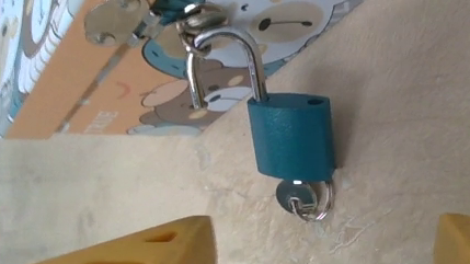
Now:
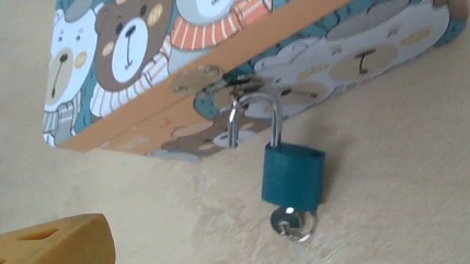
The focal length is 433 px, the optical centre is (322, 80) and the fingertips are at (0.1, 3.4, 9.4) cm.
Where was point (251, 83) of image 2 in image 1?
[206, 16]
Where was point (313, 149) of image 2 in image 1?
[313, 96]
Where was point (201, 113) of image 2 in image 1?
[162, 70]
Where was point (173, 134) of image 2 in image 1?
[144, 103]
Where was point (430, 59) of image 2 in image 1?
out of view
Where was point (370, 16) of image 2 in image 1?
out of view
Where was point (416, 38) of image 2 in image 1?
out of view
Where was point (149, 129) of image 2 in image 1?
[108, 101]
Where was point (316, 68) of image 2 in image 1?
out of view
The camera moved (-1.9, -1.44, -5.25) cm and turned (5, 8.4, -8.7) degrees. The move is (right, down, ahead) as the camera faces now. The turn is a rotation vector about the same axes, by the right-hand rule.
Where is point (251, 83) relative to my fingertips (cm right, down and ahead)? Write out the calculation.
In image 1: (206, 16)
Lens distortion: small
With the camera's turn undone = (206, 16) rotated by (-5, -8.4, 8.7) degrees = (145, 30)
Parallax in x = 145 - 251 = -106 px
Pixels from centre = 145 - 322 = -177 px
Depth = (focal length * move right - pixels from centre * move ahead) / parallax = (433 * (-1.9) - (-177) * (-5.25)) / (-106) = (-822.7 - 929.25) / (-106) = -1751.95 / (-106) = 16.5 cm
Right of the camera = (x - centre x) * depth / focal length = (251 - 322) * 16.5 / 433 = -2.7 cm
Down from the camera = (y - centre y) * depth / focal length = (83 - 80) * 16.5 / 433 = 0.1 cm
Offset = (right, down, depth) - fingertips = (-2.7, 0.1, 16.5) - (0.1, 3.4, 9.4) = (-2.8, -3.3, 7.1) cm
Would the fingertips close on that exact spot? no
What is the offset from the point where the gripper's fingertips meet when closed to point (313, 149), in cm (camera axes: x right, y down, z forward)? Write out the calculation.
In image 1: (313, 96)
Lens distortion: small
With the camera's turn undone = (313, 96) rotated by (-5, -8.4, 8.7) degrees = (243, 128)
Parallax in x = 243 - 313 = -70 px
Pixels from centre = 243 - 322 = -79 px
Depth = (focal length * move right - pixels from centre * move ahead) / parallax = (433 * (-1.9) - (-79) * (-5.25)) / (-70) = (-822.7 - 414.75) / (-70) = -1237.45 / (-70) = 17.7 cm
Right of the camera = (x - centre x) * depth / focal length = (313 - 322) * 17.7 / 433 = -0.4 cm
Down from the camera = (y - centre y) * depth / focal length = (149 - 80) * 17.7 / 433 = 2.8 cm
Offset = (right, down, depth) - fingertips = (-0.4, 2.8, 17.7) - (0.1, 3.4, 9.4) = (-0.5, -0.6, 8.3) cm
Would the fingertips close on that exact spot? no
